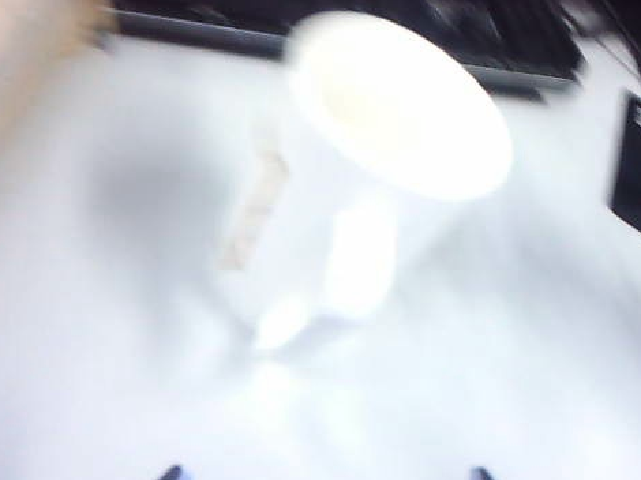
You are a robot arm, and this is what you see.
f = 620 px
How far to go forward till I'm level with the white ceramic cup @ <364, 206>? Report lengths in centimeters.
10.8 cm
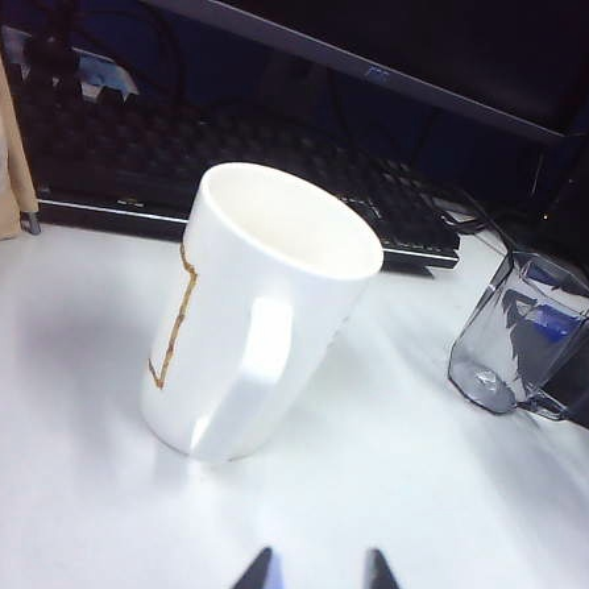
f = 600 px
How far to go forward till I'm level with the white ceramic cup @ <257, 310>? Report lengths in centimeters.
13.6 cm
